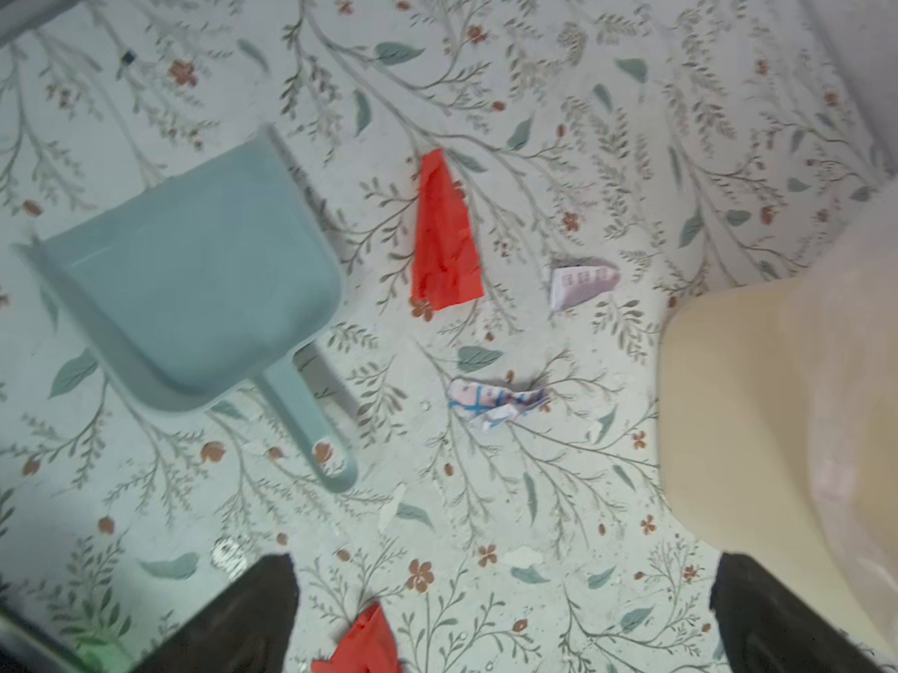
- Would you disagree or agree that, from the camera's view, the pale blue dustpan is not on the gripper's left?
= disagree
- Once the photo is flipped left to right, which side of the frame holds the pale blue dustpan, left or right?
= right
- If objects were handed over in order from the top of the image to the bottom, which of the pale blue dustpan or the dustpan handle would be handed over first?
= the pale blue dustpan
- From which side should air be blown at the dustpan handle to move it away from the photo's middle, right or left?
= right
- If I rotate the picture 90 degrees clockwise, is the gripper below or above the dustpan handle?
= below
